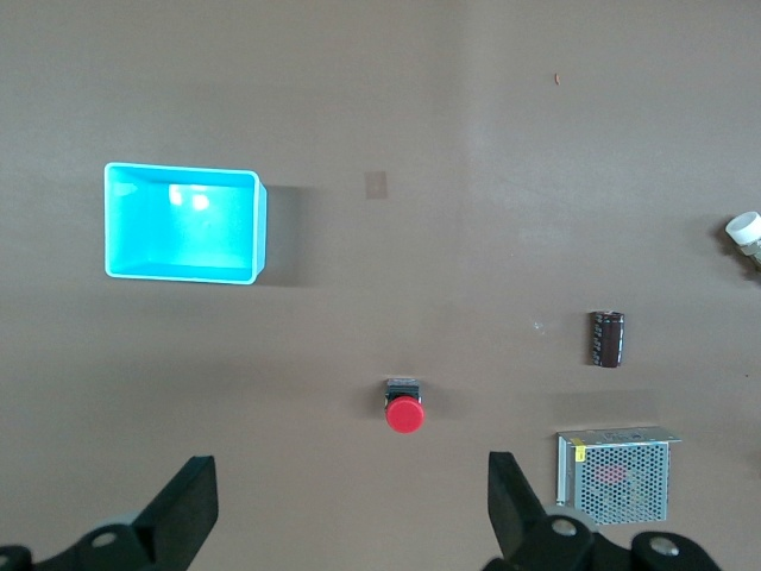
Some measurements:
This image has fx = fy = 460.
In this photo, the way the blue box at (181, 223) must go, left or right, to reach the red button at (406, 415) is right.
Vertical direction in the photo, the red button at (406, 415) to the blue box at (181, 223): up.
